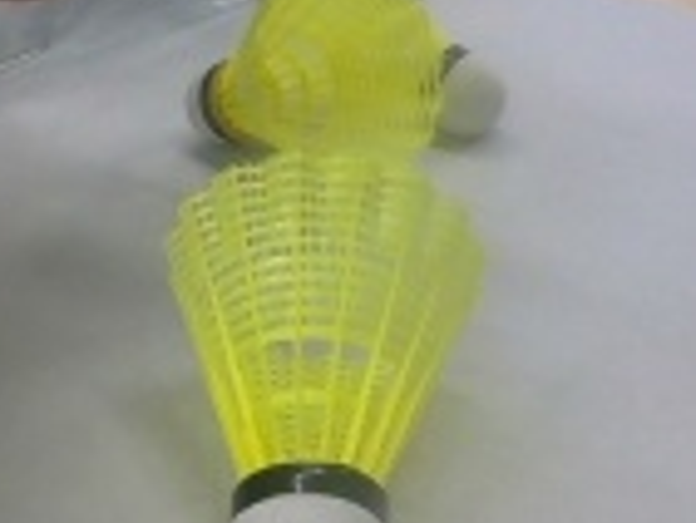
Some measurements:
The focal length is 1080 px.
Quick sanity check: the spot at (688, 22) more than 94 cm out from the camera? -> no
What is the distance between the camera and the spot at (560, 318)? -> The picture puts the spot at (560, 318) at a depth of 26.5 cm.
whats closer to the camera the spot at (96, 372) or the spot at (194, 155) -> In the comparison between the spot at (96, 372) and the spot at (194, 155), the closer to the camera is the spot at (96, 372).
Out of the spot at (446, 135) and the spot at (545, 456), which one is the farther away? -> Comparing how far the spot at (446, 135) and the spot at (545, 456) are from the camera, the farther is the spot at (446, 135).
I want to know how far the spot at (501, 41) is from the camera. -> The picture puts the spot at (501, 41) at a depth of 42.6 cm.
